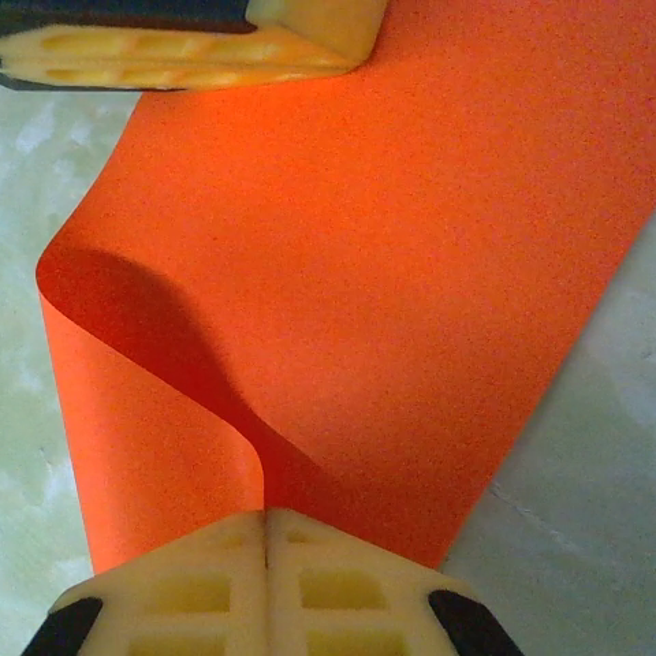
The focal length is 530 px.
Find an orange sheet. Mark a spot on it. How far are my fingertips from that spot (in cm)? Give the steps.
Where the fingertips would meet: at (265, 537), depth ~ 9.3 cm
Orange sheet: at (347, 274), depth ~ 9.3 cm
Forward = object depth - fingertip depth = 9.3 - 9.3 = 0.0 cm
Right of the fingertips ~ 1.4 cm
Down from the fingertips ~ -4.6 cm
Total distance = sqrt(forward**2 + right**2 + down**2) = sqrt(0.0**2 + 1.4**2 + (-4.6)**2) = 4.8 cm
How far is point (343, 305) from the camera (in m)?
0.093
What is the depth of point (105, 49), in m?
0.070
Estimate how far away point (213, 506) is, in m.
0.099
